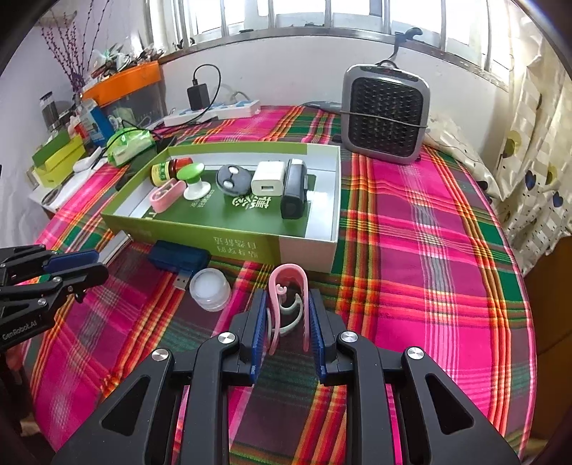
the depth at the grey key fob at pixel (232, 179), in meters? About 0.217 m.
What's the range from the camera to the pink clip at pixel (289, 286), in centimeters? About 12.4 cm.
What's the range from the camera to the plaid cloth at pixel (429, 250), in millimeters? About 166 mm.
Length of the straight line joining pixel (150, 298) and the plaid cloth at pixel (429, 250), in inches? About 9.5 in.
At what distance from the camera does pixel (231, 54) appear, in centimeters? About 41.5 cm.
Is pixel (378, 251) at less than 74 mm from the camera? No.
